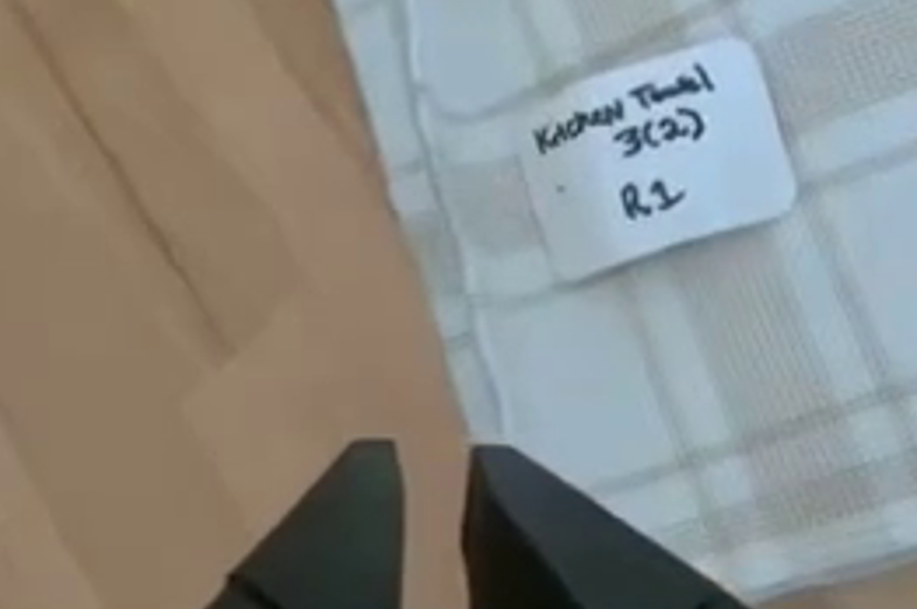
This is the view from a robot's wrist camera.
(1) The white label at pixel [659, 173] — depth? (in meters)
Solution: 0.216 m
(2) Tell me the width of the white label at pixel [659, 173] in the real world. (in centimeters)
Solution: 4.7 cm
